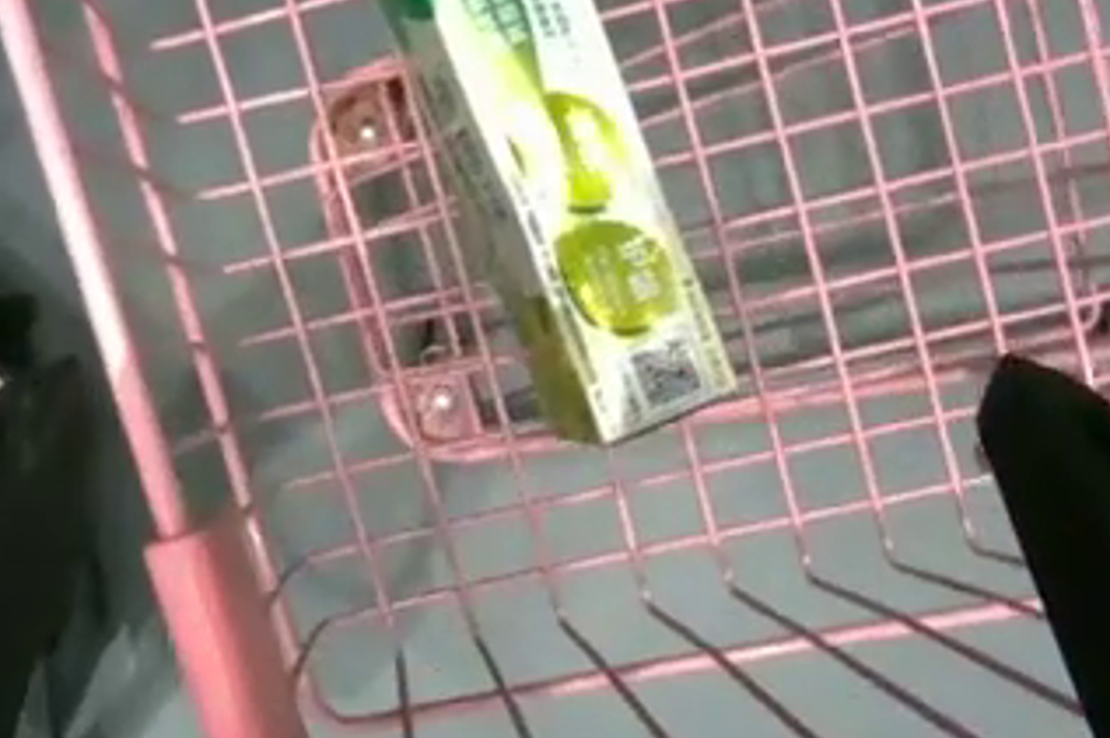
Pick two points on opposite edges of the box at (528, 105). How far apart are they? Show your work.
Physical span ≈ 5.1 cm
Opposite edges: (446, 136), (617, 72)
Span in the image = √((617 - 446)² + (136 - 72)²) = 183 px
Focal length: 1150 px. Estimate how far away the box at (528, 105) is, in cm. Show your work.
Depth = focal length · physical span / span in the image = 1150 · 5.1 / 183 = 32.0 cm
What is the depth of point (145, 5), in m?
0.96
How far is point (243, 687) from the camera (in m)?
0.25
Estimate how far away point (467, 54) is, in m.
0.31
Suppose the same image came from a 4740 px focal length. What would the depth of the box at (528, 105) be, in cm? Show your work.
Depth = focal length · physical span / span in the image = 4740 · 5.1 / 183 = 132.1 cm
